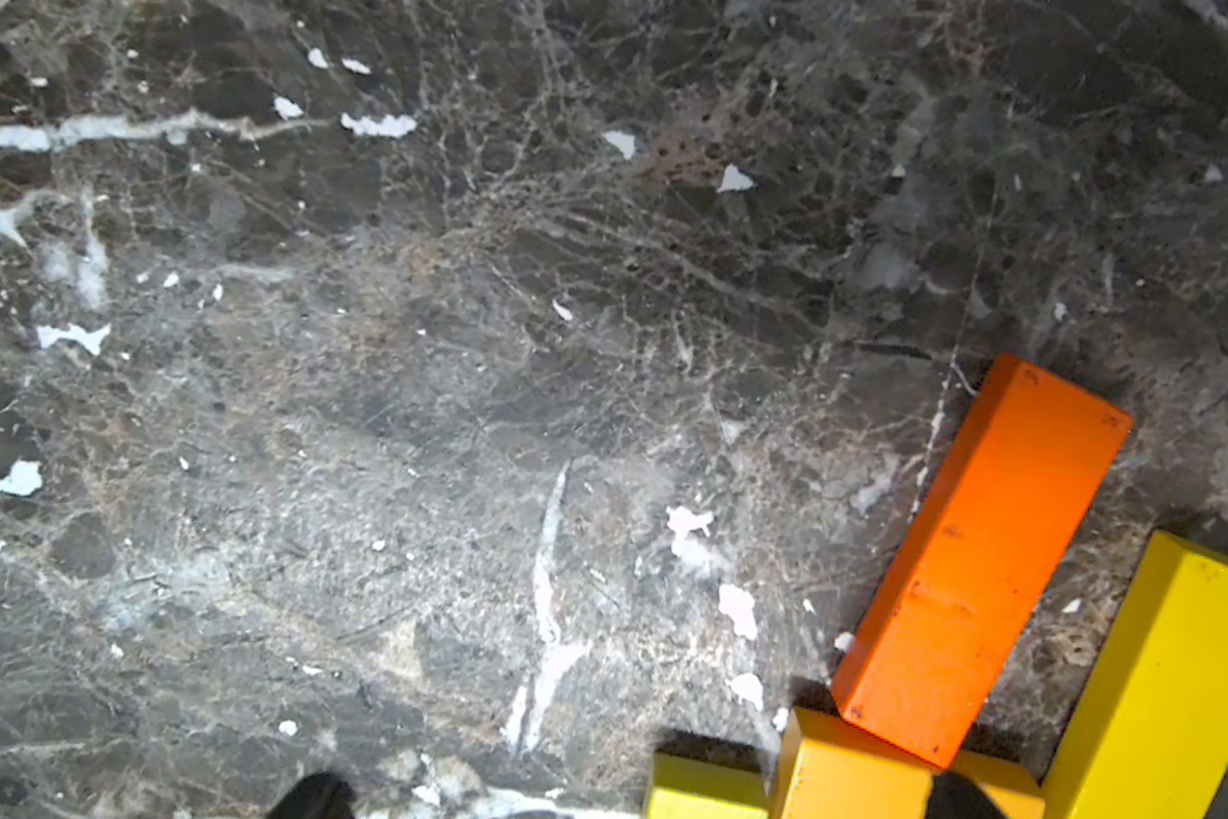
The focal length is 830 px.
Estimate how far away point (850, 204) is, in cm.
19.7
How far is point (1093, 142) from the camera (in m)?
0.19
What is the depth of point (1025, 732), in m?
0.21
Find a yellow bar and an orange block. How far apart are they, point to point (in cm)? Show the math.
Yellow bar: pixel (1199, 636), depth: about 19.1 cm
Orange block: pixel (1044, 435), depth: about 18.7 cm
Offset in the image plane: about 5.8 cm
Depth offset = 19.1 - 18.7 = 0.4 cm
Distance = sqrt(offset in the image plane^2 + depth offset^2) = sqrt(5.8^2 + 0.4^2) = 5.8 cm
